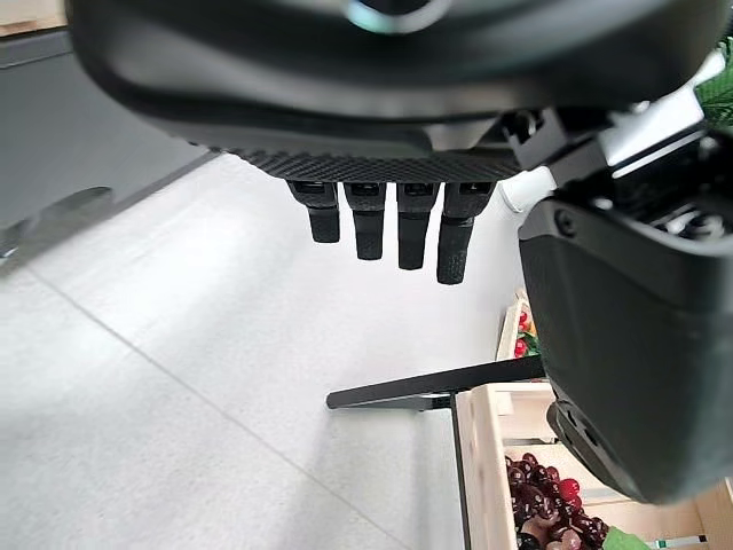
From the camera's point of view, how much farther is the spot at pixel (578, 416) than the spot at pixel (388, 72)? Tell me briefly. Answer: 0.038 meters.
From the camera's point of view, how much farther is the spot at pixel (231, 273) than the spot at pixel (601, 77)? Tell me briefly. Answer: 0.609 meters.
From the camera's point of view, how much farther is the spot at pixel (192, 256) than the spot at pixel (18, 54)? Tell me briefly. Answer: 0.419 meters.
Find out if the spot at pixel (638, 449) is farther than 0.04 meters from the camera Answer: yes
Report the point-to-point distance between the spot at pixel (231, 273) and the spot at pixel (18, 54). Tell me briefly. Answer: Roughly 0.478 meters in a straight line.
In the actual world, the spot at pixel (638, 449) is how far from the spot at pixel (578, 416)? Tell me briefly. Answer: About 0.016 meters apart.
